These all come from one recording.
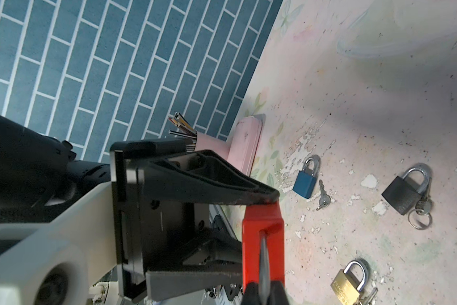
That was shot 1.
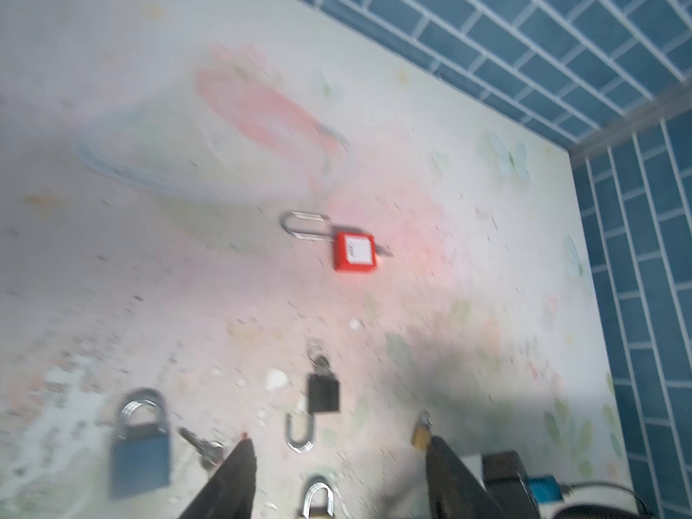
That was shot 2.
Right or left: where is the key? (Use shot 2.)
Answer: left
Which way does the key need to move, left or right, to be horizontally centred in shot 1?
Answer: left
